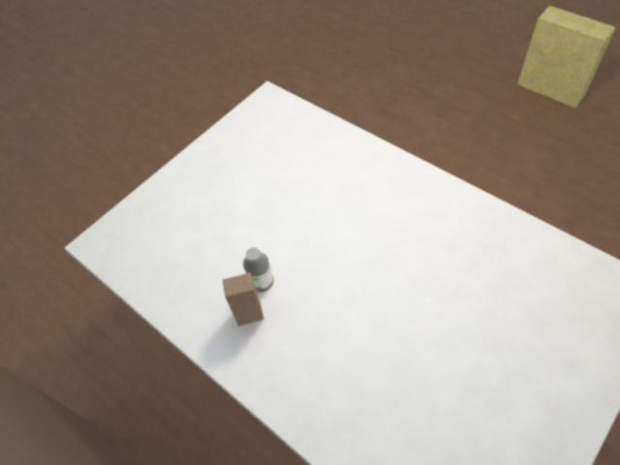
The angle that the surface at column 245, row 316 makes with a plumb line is 0 deg.
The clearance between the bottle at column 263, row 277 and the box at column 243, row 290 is 2.7 centimetres.
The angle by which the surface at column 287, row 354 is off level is 0 deg.
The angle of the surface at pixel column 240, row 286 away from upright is 90 deg.
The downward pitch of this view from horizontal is 55 deg.
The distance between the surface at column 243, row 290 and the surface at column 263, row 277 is 10.7 centimetres.
